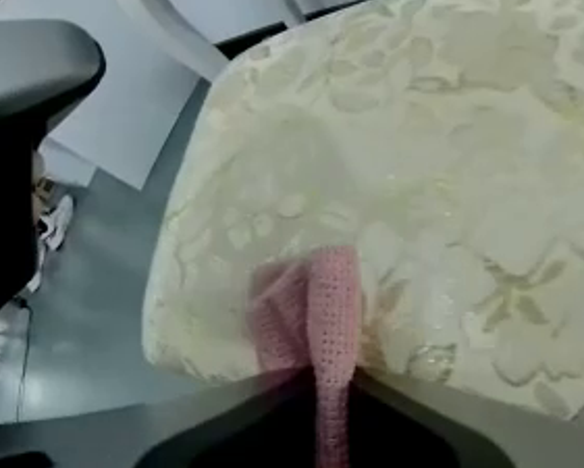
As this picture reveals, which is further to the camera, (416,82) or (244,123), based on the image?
(244,123)

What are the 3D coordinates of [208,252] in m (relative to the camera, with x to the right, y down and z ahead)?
(-0.042, 0.009, 0.157)

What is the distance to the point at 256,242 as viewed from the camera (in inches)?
5.59

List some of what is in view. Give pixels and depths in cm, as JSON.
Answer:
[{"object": "seat", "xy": [533, 154], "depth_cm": 8.7}, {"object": "cloth", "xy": [314, 313], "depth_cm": 10.7}]

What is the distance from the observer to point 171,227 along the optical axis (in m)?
0.184

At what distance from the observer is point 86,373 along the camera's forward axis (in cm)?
98.5

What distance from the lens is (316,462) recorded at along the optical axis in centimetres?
9.8

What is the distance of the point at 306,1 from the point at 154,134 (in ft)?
2.367

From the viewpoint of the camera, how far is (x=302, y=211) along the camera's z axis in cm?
13.3

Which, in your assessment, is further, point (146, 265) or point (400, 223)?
point (146, 265)

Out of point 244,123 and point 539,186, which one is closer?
point 539,186

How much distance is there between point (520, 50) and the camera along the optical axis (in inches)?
3.96

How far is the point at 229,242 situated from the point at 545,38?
0.575ft

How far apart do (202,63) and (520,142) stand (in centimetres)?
63.6

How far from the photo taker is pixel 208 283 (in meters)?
0.150

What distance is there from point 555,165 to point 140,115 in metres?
1.254

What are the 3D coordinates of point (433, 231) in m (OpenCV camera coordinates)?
(0.048, 0.000, 0.100)

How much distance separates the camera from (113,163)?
103.5cm
